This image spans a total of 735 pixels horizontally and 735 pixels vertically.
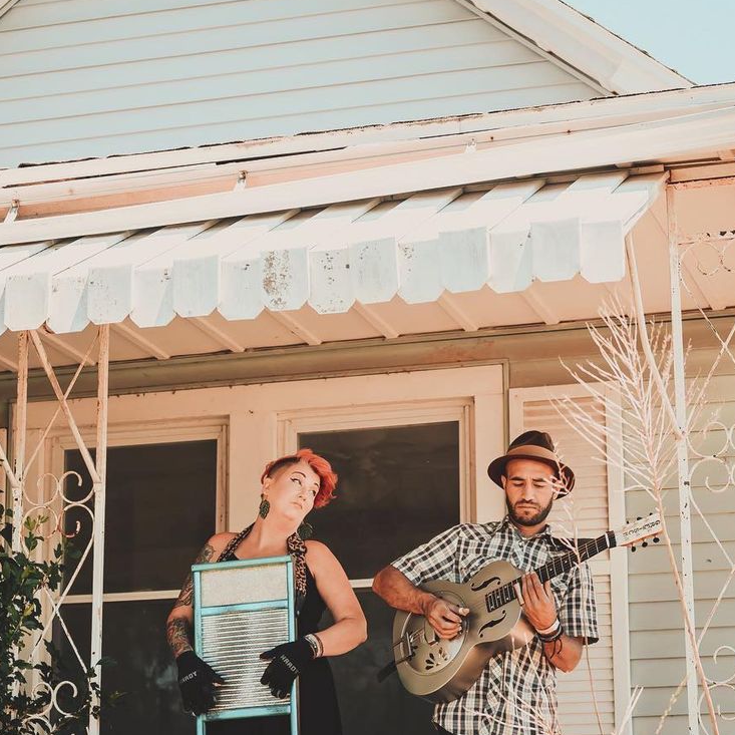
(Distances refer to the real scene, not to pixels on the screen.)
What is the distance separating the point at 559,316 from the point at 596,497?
33.9 inches

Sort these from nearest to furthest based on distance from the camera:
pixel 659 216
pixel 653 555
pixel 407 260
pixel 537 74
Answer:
pixel 407 260 < pixel 659 216 < pixel 653 555 < pixel 537 74

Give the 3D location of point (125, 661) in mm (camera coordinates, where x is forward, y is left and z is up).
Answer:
(8784, 1293, -1574)

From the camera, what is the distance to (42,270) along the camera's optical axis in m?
5.92

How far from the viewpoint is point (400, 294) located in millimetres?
5440

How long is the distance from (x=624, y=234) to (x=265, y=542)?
2.14 metres

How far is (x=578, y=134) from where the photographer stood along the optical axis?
20.6ft

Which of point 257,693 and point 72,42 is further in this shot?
point 72,42

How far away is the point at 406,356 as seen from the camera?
8.03 meters

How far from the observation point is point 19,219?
7.28m

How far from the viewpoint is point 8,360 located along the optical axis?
8.09 meters

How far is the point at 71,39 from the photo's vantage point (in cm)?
1046

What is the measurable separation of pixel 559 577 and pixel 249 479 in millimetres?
2123

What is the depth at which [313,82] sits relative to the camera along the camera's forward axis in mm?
9890

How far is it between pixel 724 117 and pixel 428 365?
8.53 feet

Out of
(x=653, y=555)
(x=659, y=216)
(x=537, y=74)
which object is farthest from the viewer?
(x=537, y=74)

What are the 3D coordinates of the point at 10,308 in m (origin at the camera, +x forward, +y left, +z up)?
(5.86, 1.28, 0.21)

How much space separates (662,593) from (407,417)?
58.0 inches

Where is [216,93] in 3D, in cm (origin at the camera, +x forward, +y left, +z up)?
(1004, 92, 167)

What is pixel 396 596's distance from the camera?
6773mm

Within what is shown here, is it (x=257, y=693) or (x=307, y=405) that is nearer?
(x=257, y=693)

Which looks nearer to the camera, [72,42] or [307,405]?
[307,405]

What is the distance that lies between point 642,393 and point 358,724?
387cm
